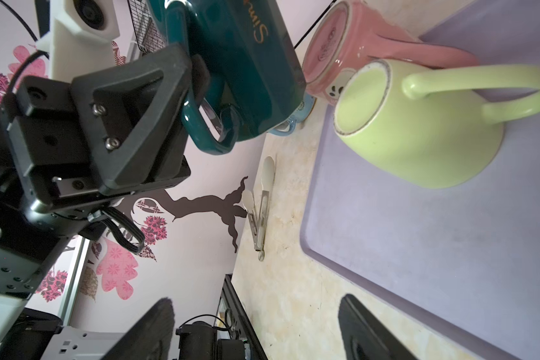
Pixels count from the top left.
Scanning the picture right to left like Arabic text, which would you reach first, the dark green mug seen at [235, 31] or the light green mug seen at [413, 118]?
The light green mug
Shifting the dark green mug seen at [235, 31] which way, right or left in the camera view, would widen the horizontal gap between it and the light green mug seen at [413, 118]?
Left
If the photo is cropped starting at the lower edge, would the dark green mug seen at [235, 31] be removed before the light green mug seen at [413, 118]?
No
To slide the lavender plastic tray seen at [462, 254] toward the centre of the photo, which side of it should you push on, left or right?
Right
